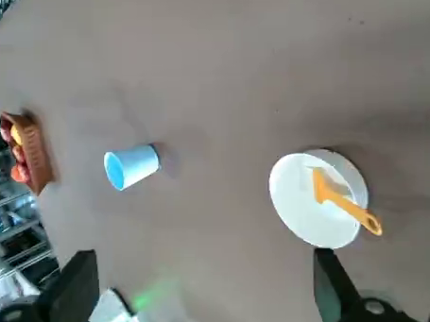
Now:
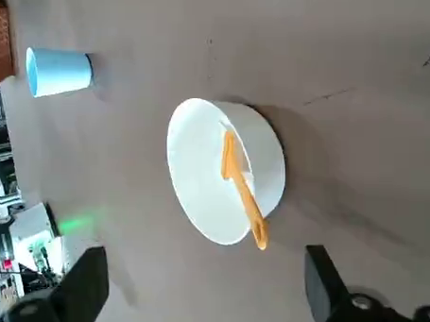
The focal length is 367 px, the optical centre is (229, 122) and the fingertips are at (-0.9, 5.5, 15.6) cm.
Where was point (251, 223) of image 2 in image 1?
[360, 221]
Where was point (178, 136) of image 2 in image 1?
[277, 183]
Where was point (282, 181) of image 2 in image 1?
[365, 192]
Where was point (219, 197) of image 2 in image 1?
[318, 217]
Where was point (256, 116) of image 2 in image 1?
[334, 154]
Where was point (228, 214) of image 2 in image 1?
[331, 226]
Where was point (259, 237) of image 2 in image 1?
[373, 228]
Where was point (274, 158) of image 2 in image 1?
[357, 177]
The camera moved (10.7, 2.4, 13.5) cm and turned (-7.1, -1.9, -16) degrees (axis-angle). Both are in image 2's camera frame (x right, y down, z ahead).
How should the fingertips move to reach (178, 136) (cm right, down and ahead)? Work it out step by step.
Same point in image 1: (277, 183)
Lens distortion: small
Without the rotation = (277, 183) rotated by (7.1, 1.9, 16) degrees = (276, 150)
Parallax in x = 276 - 178 = 98 px
Pixels from centre = 276 - 229 = 47 px
Depth = (focal length * move right - pixels from centre * move ahead) / parallax = (367 * 10.7 - 47 * 13.5) / 98 = (3926.9 - 634.5) / 98 = 3292.4 / 98 = 33.6 cm
Right of the camera = (x - centre x) * depth / focal length = (178 - 229) * 33.6 / 367 = -4.7 cm
Down from the camera = (y - centre y) * depth / focal length = (136 - 122) * 33.6 / 367 = 1.3 cm
Offset = (right, down, depth) - fingertips = (-4.7, 1.3, 33.6) - (-0.9, 5.5, 15.6) = (-3.8, -4.2, 18.0) cm
Would the fingertips close on that exact spot? no
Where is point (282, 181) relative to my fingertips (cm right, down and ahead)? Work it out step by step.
Same point in image 1: (365, 192)
Lens distortion: small
Without the rotation = (365, 192) rotated by (7.1, 1.9, 16) degrees = (358, 183)
Parallax in x = 358 - 282 = 76 px
Pixels from centre = 358 - 229 = 129 px
Depth = (focal length * move right - pixels from centre * move ahead) / parallax = (367 * 10.7 - 129 * 13.5) / 76 = (3926.9 - 1741.5) / 76 = 2185.4 / 76 = 28.8 cm
Right of the camera = (x - centre x) * depth / focal length = (282 - 229) * 28.8 / 367 = 4.2 cm
Down from the camera = (y - centre y) * depth / focal length = (181 - 122) * 28.8 / 367 = 4.6 cm
Offset = (right, down, depth) - fingertips = (4.2, 4.6, 28.8) - (-0.9, 5.5, 15.6) = (5.1, -0.9, 13.2) cm
Would the fingertips close on that exact spot? no
